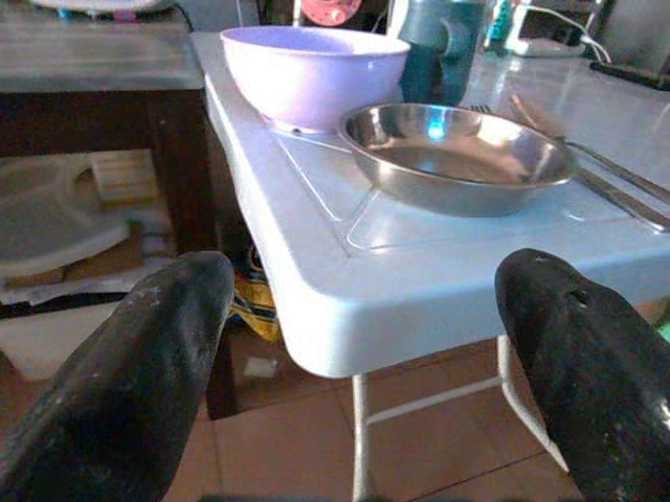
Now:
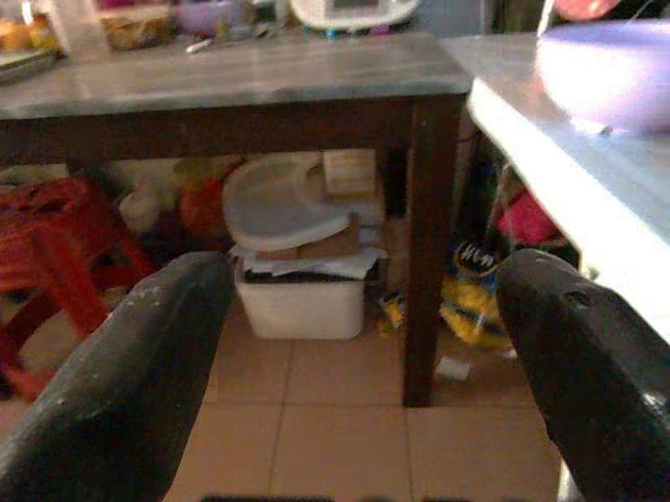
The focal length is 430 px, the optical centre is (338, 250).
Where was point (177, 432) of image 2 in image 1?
on the gripper
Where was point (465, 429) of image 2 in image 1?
[274, 426]
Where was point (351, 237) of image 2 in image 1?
[132, 249]
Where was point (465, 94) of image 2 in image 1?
[199, 91]
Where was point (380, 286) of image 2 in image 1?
hidden
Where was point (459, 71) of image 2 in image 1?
[195, 67]
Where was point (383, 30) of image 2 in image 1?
[128, 18]
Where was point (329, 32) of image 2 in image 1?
[60, 13]
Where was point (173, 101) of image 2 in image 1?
out of view
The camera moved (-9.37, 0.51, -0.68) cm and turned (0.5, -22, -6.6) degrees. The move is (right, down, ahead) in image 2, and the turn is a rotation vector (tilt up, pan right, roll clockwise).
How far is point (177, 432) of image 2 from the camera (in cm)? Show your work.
Match in image 1: it moves with the camera, so can't triangulate
Estimated depth ≈ 7.1 cm
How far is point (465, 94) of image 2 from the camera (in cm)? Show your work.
Match in image 1: (199, 91)
Lens distortion: small
Without the rotation = (199, 91) rotated by (-0.5, 22, 6.6) degrees = (387, 96)
Shift in x = 387 − 465 = -78 px
Pixels from centre = 387 − 338 = 49 px
Depth = (focal length × move right − pixels from centre × move ahead) / shift = (430 × (-9.37) − 49 × (-0.68)) / (-78) = (-4029.1 − (-33.32)) / (-78) = -3995.78 / (-78) = 51.2 cm
